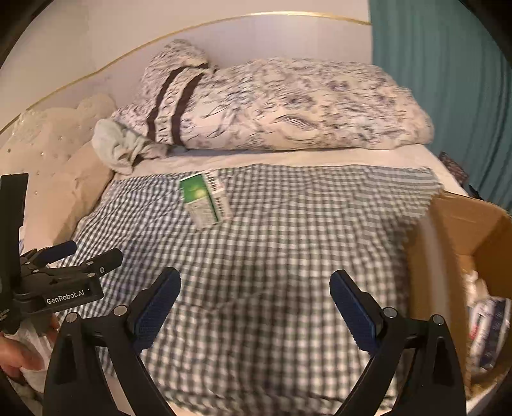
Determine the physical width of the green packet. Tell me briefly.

Somewhere near 78 millimeters.

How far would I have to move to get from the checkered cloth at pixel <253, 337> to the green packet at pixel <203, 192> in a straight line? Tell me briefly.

Roughly 258 millimeters.

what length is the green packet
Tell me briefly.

Approximately 110 millimeters.

